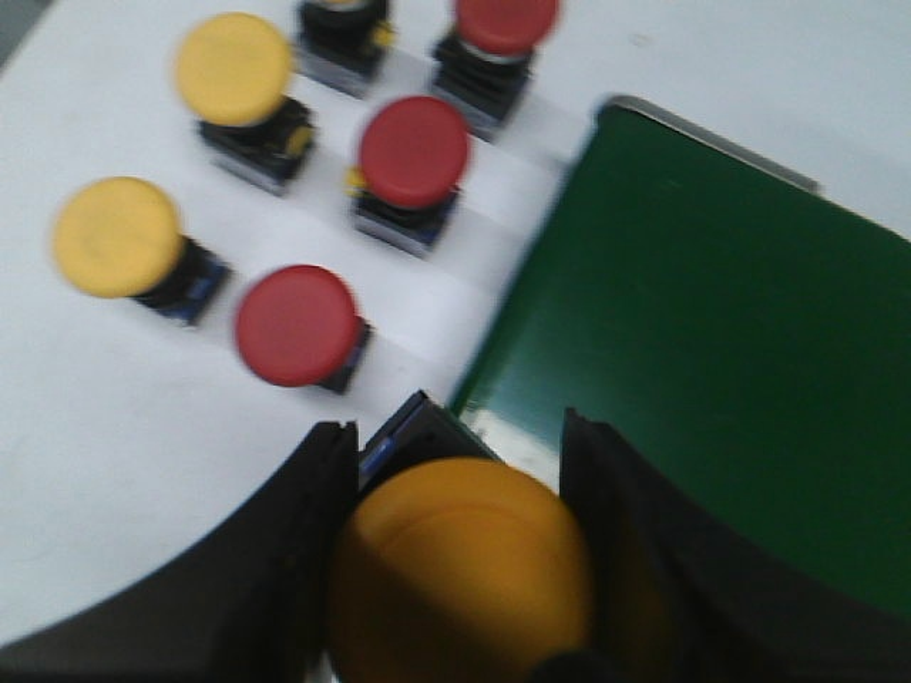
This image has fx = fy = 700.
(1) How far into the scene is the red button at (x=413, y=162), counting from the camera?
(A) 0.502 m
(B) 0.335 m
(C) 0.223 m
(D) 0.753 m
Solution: (C) 0.223 m
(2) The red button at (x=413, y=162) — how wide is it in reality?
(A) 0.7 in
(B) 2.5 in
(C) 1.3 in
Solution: (C) 1.3 in
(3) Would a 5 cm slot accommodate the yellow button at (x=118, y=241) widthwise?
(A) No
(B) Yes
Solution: (B) Yes
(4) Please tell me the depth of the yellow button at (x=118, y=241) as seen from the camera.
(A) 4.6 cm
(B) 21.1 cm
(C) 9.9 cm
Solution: (B) 21.1 cm
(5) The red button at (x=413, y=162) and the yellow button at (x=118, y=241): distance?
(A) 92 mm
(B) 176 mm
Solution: (A) 92 mm
